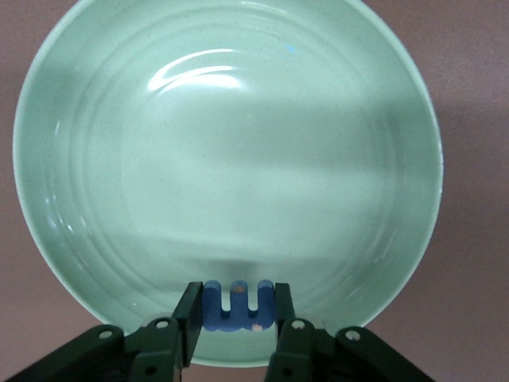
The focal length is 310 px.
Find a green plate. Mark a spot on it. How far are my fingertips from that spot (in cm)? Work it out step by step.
Where the fingertips would meet: at (237, 311), depth ≈ 16.4 cm
Green plate: at (227, 142), depth ≈ 15.9 cm
Forward = object depth - fingertip depth = 15.9 - 16.4 = -0.5 cm
Right of the fingertips ≈ -0.5 cm
Down from the fingertips ≈ -8.9 cm
Distance = sqrt(forward^2 + right^2 + down^2) = sqrt((-0.5)^2 + (-0.5)^2 + (-8.9)^2) = 8.9 cm
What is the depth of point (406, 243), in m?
0.152
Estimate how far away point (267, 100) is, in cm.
15.1
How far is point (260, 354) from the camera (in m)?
0.175
